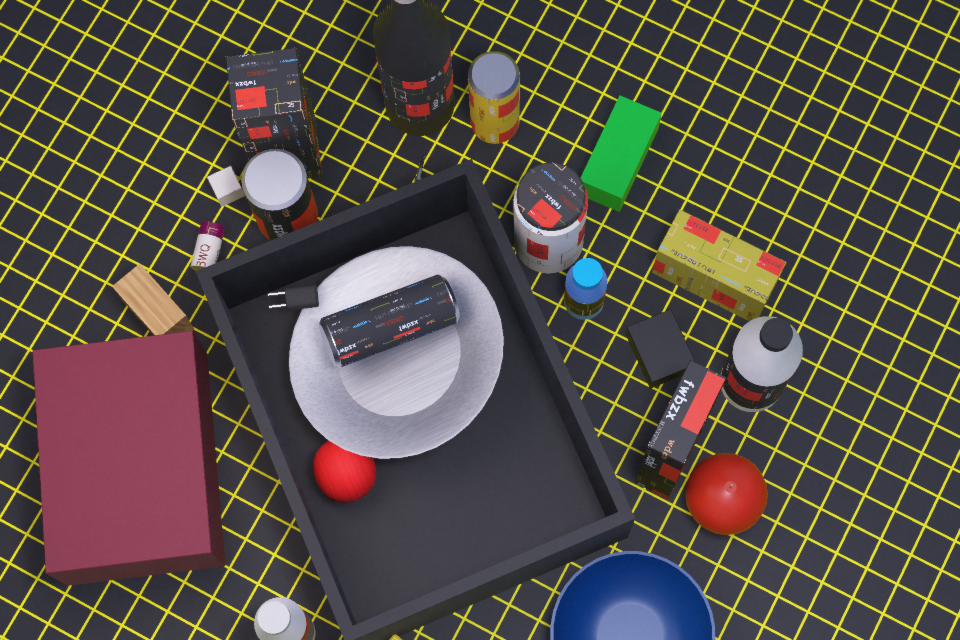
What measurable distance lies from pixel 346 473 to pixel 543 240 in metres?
0.305

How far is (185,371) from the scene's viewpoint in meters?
1.858

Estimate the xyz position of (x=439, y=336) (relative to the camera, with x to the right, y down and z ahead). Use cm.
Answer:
(-4.1, 1.7, 189.6)

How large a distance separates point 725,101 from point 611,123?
141 mm

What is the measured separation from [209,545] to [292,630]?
4.84 inches

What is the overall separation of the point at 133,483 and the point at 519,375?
41.2 centimetres

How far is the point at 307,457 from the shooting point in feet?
6.317

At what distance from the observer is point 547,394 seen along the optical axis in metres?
1.939

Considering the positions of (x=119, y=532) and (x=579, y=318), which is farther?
(x=579, y=318)

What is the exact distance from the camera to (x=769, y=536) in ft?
6.228

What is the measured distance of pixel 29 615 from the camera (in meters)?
1.890

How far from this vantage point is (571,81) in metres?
2.035

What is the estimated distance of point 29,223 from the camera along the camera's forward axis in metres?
2.002

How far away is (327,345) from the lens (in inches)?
72.97

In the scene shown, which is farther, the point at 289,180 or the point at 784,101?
the point at 784,101

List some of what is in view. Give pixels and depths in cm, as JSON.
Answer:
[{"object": "bottle", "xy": [283, 621], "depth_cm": 174.0}, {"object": "box", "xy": [717, 266], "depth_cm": 189.3}]

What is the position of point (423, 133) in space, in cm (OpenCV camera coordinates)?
(-6.1, -20.2, 201.4)
